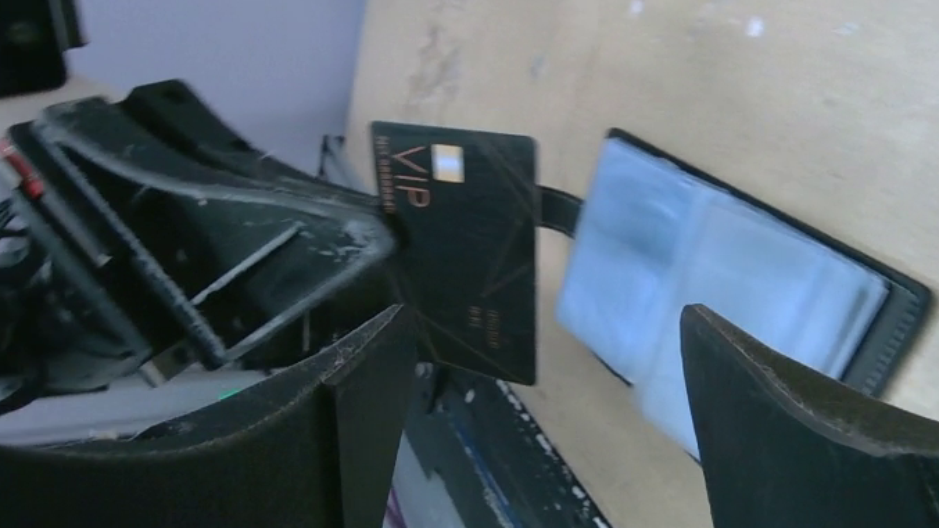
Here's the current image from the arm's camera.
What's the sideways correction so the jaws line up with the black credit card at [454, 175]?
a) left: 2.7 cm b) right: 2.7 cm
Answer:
a) left: 2.7 cm
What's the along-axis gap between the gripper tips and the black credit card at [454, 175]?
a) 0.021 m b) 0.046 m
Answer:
b) 0.046 m
